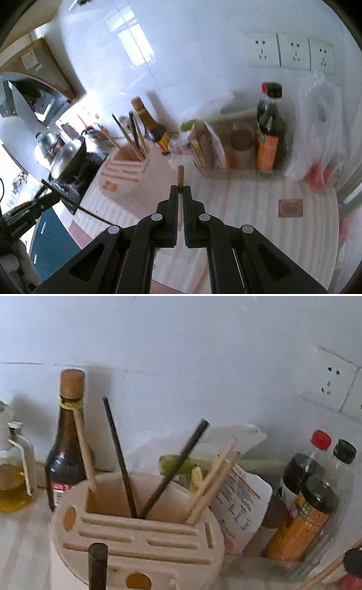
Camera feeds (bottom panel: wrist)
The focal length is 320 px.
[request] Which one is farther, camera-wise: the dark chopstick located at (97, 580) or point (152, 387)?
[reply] point (152, 387)
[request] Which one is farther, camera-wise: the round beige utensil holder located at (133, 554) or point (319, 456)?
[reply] point (319, 456)
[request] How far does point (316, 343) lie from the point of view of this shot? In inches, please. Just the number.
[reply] 17.4
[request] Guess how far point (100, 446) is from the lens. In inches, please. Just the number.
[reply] 20.3
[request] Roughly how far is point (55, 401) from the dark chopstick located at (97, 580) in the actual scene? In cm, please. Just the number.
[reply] 40.5
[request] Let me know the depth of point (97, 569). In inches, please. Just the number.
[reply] 4.2
